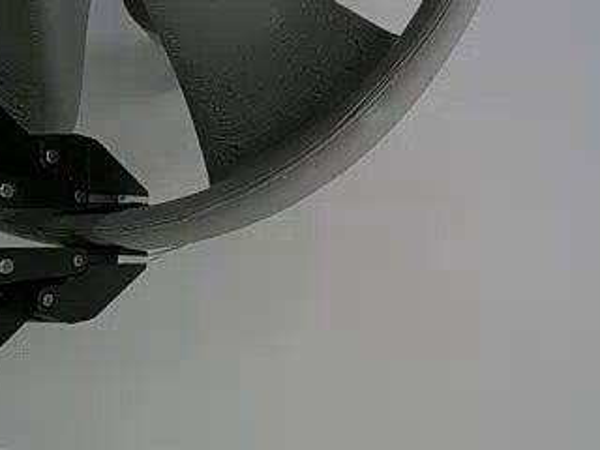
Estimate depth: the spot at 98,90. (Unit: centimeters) 30 centimeters.
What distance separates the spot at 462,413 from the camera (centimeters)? 25 centimeters.
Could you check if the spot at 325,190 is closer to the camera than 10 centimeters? No.
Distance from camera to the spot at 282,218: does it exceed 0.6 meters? No.
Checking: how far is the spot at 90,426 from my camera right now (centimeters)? 28 centimeters.
